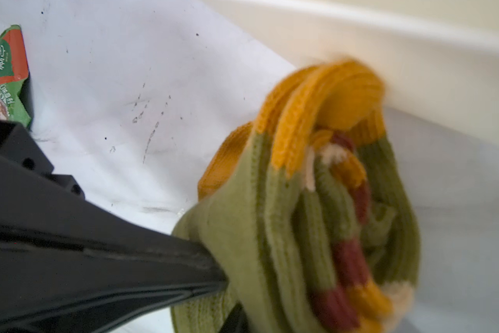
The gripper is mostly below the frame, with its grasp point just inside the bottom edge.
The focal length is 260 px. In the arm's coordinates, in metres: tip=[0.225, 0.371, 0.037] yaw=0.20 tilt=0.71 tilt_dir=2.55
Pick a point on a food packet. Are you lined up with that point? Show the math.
Food packet: at (2, 72)
Going straight down, the gripper lands at: (310, 294)
Error right in the image ~ -0.362 m
Error up in the image ~ 0.157 m
Image right, in the arm's axes = (cos(yaw), sin(yaw)) = (cos(0.20), sin(0.20)) = (0.980, 0.199)
Image up, in the arm's axes = (-sin(yaw), cos(yaw)) = (-0.199, 0.980)
Move = error right * image right + error up * image up = -0.362 * (0.980, 0.199) + 0.157 * (-0.199, 0.980) = (-0.386, 0.082) m
Target = tip + move = (0.225, 0.371) + (-0.386, 0.082) = (-0.161, 0.453) m
Distance to move = sqrt((-0.386)**2 + 0.082**2) = 0.395 m
Lined up (within 0.02 m)? 0.395 >= 0.02, so no
